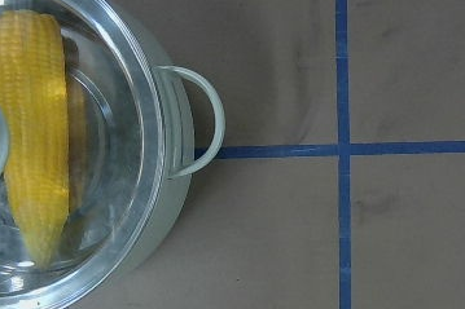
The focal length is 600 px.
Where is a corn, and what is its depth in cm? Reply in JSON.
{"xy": [25, 38], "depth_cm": 38.3}
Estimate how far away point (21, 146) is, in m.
0.378
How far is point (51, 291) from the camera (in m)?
0.389
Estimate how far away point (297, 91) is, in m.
0.499
